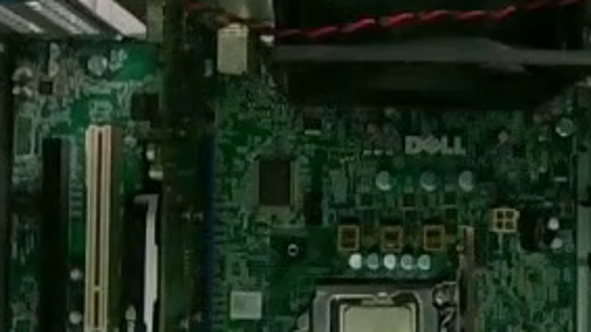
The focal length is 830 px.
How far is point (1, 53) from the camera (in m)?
0.346
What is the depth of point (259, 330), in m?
0.357
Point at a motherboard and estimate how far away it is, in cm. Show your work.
Position in the image: (262, 278)
Endpoints: (9, 314), (575, 327)
Apparent span = √((575 - 9)² + (327 - 314)²) = 566 px
Real span ≈ 24.4 cm
Depth = focal length · real span / apparent span = 830 · 24.4 / 566 = 35.8 cm
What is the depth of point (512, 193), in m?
0.367
